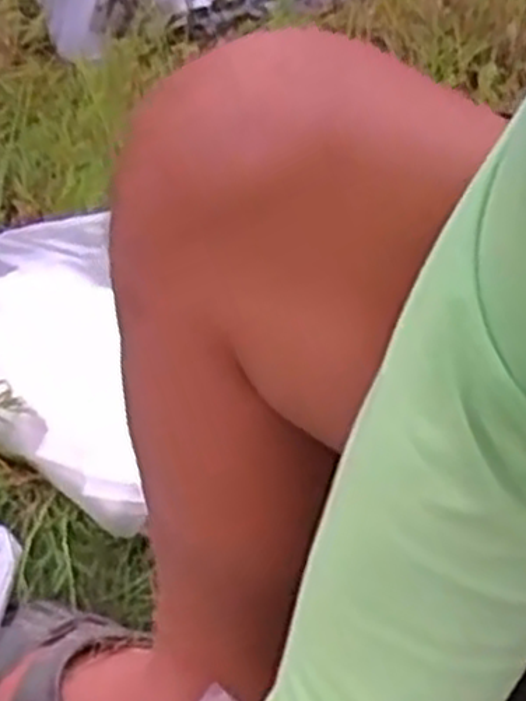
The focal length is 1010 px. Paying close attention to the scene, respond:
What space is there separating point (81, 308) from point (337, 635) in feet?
1.988

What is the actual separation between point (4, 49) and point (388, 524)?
1064 millimetres

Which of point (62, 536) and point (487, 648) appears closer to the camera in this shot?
point (487, 648)

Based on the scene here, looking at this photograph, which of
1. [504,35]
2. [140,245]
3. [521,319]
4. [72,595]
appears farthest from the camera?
[504,35]

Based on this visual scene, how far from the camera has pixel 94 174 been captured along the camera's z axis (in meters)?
1.040

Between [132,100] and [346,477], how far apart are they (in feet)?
2.941

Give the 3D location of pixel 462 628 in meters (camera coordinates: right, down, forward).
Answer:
(0.066, 0.091, 0.341)

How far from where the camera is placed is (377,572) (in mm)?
339

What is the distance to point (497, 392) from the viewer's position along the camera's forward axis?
1.049ft

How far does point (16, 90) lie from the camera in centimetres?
118.7

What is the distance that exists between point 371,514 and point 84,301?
2.004 ft

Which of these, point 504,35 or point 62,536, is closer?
point 62,536

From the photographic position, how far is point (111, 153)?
1076 millimetres

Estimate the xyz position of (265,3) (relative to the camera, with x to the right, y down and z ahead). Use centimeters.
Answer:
(0.3, -51.0, 144.1)

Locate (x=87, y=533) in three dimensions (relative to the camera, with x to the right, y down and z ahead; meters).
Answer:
(-0.131, 0.136, 0.775)

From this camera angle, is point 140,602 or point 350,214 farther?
point 140,602

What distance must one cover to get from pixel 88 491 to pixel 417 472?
443mm

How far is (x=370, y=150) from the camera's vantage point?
1.187 ft

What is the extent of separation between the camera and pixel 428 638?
34.0 cm

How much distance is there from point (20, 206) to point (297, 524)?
65.3cm

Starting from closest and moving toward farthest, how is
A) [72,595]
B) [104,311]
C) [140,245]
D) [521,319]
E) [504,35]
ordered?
[521,319] → [140,245] → [72,595] → [104,311] → [504,35]

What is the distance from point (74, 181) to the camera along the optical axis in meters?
1.031

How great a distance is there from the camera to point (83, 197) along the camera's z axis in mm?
1027
